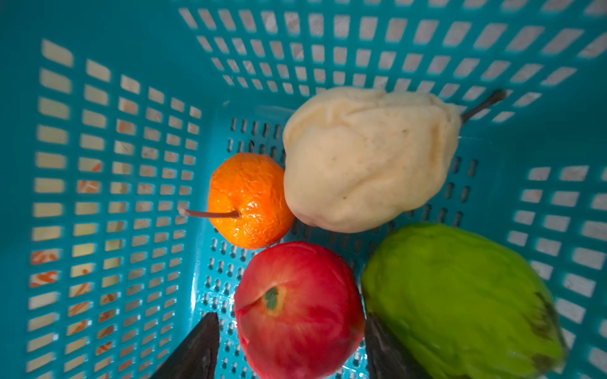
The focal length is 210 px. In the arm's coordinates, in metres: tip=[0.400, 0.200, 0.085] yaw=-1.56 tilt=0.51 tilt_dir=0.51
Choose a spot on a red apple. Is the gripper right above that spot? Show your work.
Red apple: pixel (296, 312)
Where the gripper would land: (291, 322)
Error right in the image ≈ 0.003 m
Error up in the image ≈ 0.007 m
Image right, in the arm's axes = (cos(yaw), sin(yaw)) = (cos(-1.56), sin(-1.56)) = (0.011, -1.000)
Image up, in the arm's axes = (-sin(yaw), cos(yaw)) = (1.000, 0.011)
Move = error right × image right + error up × image up = 0.003 × (0.011, -1.000) + 0.007 × (1.000, 0.011) = (0.007, -0.003) m
New position = tip + move = (0.400, 0.200) + (0.007, -0.003) = (0.407, 0.197) m
Length of the move = √(0.007² + (-0.003)²) = 0.008 m
Lined up (within 0.02 m)? 0.008 < 0.02, so yes
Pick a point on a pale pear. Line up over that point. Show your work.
Pale pear: pixel (361, 157)
Where the gripper would land: (291, 322)
Error right in the image ≈ 0.030 m
Error up in the image ≈ 0.067 m
Image right, in the arm's axes = (cos(yaw), sin(yaw)) = (cos(-1.56), sin(-1.56)) = (0.011, -1.000)
Image up, in the arm's axes = (-sin(yaw), cos(yaw)) = (1.000, 0.011)
Move = error right × image right + error up × image up = 0.030 × (0.011, -1.000) + 0.067 × (1.000, 0.011) = (0.067, -0.029) m
New position = tip + move = (0.400, 0.200) + (0.067, -0.029) = (0.467, 0.171) m
Length of the move = √(0.067² + (-0.029)²) = 0.073 m
Already lined up (within 0.02 m)? 0.073 ≥ 0.02, so no
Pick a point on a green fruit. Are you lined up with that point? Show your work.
Green fruit: pixel (460, 302)
Where the gripper would land: (291, 322)
Error right in the image ≈ 0.062 m
Error up in the image ≈ 0.018 m
Image right, in the arm's axes = (cos(yaw), sin(yaw)) = (cos(-1.56), sin(-1.56)) = (0.011, -1.000)
Image up, in the arm's axes = (-sin(yaw), cos(yaw)) = (1.000, 0.011)
Move = error right × image right + error up × image up = 0.062 × (0.011, -1.000) + 0.018 × (1.000, 0.011) = (0.019, -0.062) m
New position = tip + move = (0.400, 0.200) + (0.019, -0.062) = (0.419, 0.138) m
Length of the move = √(0.019² + (-0.062)²) = 0.065 m
Lined up (within 0.02 m)? 0.065 ≥ 0.02, so no
